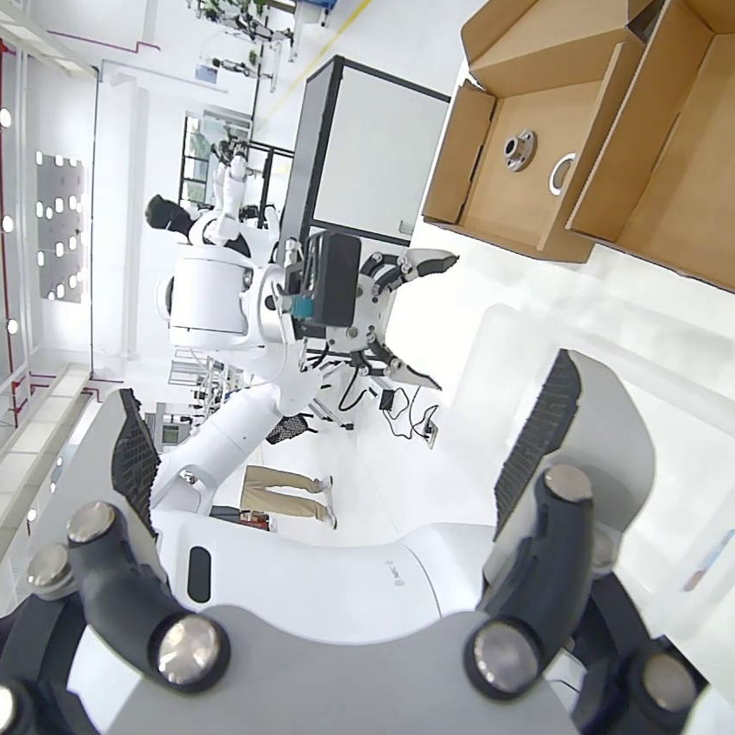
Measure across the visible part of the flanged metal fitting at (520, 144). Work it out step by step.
Physical size: about 5.8 cm
Edges: (510, 170), (527, 129)
Apparent size = sqrt((527 - 510)^2 + (170 - 129)^2) = 44 px
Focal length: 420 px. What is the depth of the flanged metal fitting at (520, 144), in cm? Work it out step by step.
Distance = focal length * physical size / apparent size = 420 * 5.8 / 44 = 55.4 cm
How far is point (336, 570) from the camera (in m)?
0.476
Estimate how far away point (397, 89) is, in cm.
96.3
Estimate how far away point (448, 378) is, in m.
0.721
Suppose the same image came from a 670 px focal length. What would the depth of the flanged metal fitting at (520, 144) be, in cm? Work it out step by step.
Distance = focal length * physical size / apparent size = 670 * 5.8 / 44 = 88.3 cm
